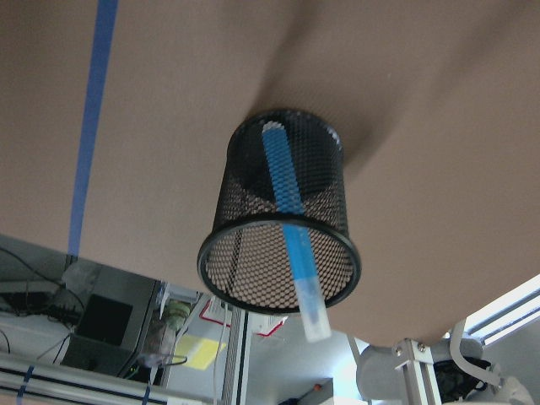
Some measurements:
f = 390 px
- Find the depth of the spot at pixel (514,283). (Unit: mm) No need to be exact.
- I'd say 383 mm.
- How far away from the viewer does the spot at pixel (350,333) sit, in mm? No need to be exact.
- Approximately 473 mm.
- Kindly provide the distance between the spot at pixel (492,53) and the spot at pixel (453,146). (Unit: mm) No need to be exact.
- Looks like 67 mm.
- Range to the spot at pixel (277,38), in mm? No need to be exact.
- It's about 226 mm away.
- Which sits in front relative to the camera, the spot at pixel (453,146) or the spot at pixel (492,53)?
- The closer one is the spot at pixel (492,53).
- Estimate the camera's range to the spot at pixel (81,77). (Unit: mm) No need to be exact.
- 251 mm.
